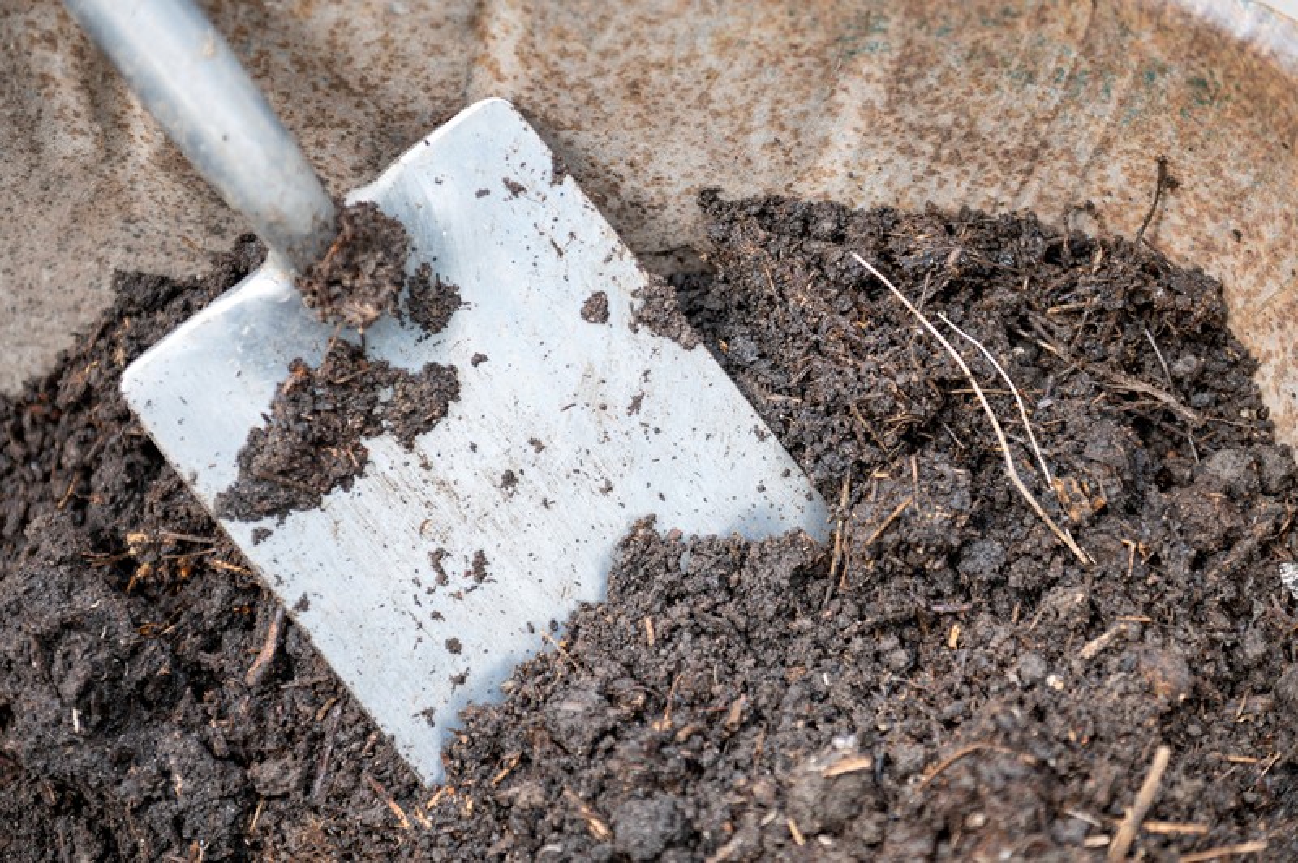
**Question:** Is the root fragment @ (988, 414) less than 0.4 m out from the lens? (Y/N)
**Answer:** N

**Question:** What's the distance from my viewpoint to the metal shovel blade @ (453, 474)?
**Answer:** about 0.671 m

**Question:** If I'm looking through this camera, how far away is point (18, 534)?
**Answer:** about 0.741 m

**Question:** Is point (85, 714) in excess of 0.5 m from the lens? (Y/N)
**Answer:** Y

